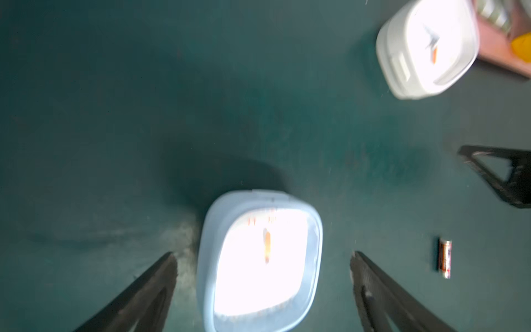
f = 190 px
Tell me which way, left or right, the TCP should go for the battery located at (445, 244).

Right

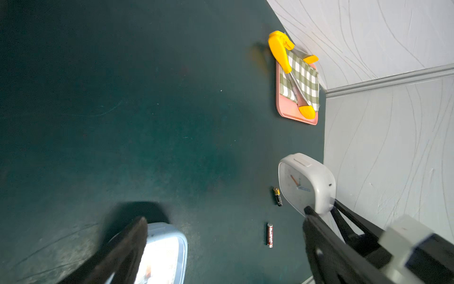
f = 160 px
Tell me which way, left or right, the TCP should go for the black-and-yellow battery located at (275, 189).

Right

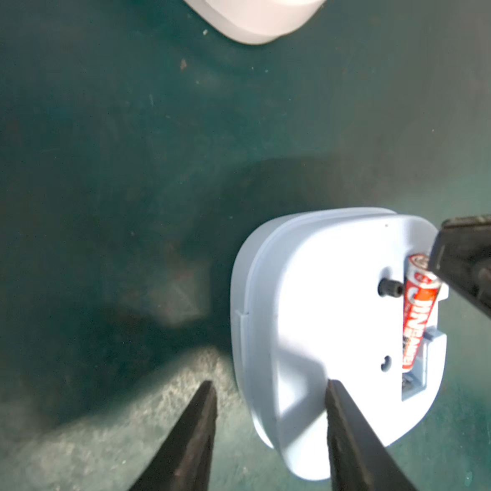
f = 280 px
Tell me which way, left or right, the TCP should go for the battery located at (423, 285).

Right

